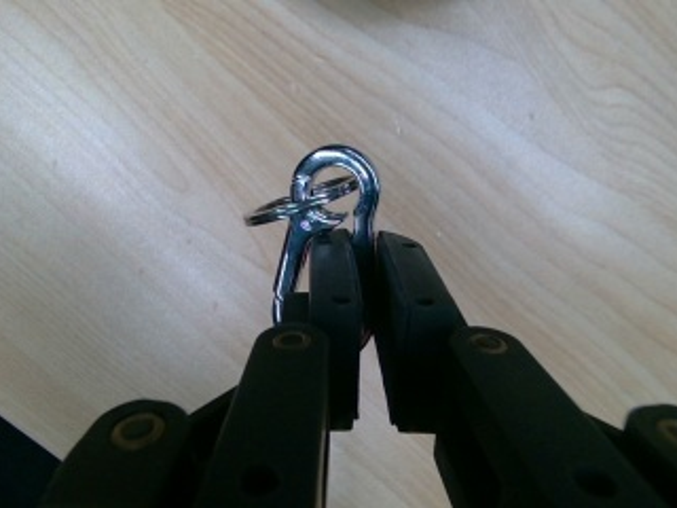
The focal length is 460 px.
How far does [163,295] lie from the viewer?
198 millimetres

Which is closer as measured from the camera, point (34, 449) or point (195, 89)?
point (195, 89)

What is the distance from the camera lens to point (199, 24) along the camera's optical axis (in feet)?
0.587

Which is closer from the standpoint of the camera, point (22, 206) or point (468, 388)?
point (468, 388)

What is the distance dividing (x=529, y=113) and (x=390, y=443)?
0.162m

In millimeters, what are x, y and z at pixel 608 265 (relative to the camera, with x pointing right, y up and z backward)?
(123, -5, -213)

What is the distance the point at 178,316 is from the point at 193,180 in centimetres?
6.0

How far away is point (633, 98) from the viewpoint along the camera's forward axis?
0.656 feet

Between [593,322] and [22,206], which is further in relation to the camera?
[593,322]

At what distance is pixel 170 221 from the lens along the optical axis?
0.192 meters

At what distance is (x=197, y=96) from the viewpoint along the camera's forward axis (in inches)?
7.24

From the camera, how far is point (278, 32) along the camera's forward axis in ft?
0.598

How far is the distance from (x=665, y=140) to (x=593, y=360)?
10.4 cm

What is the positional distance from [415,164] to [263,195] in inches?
2.60

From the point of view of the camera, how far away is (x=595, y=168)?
0.204 metres

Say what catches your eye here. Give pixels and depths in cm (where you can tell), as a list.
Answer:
- thin key ring (273,208)
- small silver clip (367,185): 11.6 cm

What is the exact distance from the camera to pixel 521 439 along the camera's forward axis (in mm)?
54

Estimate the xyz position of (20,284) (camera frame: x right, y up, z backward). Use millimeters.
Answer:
(-136, -13, -192)
